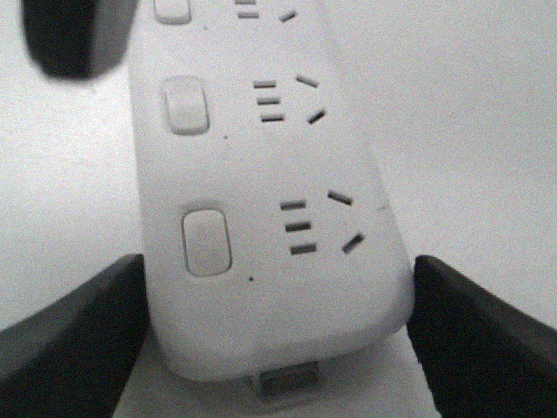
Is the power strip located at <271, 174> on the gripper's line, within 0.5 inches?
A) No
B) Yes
A
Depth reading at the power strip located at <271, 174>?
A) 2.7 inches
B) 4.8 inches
B
